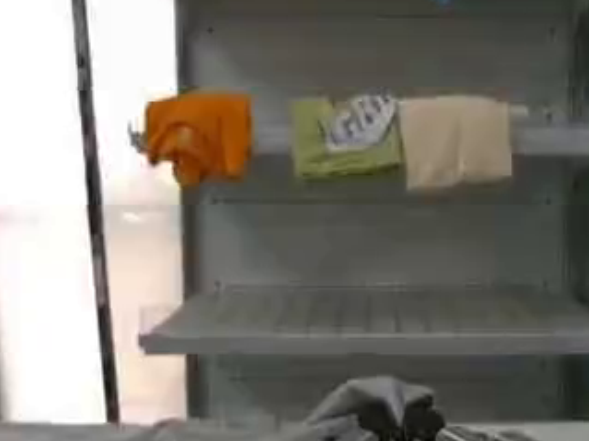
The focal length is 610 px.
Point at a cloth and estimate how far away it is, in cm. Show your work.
Location: (456, 128)
Edges: (403, 145), (508, 138)
Size in pixels = √((508 − 403)² + (145 − 138)²) = 105 px
True size ≈ 18.3 cm
Distance from the camera = focal length × true size ÷ size in pixels = 610 × 18.3 ÷ 105 = 106.3 cm
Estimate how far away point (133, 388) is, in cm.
178.9
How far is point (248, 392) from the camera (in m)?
1.519
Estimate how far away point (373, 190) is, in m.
1.452
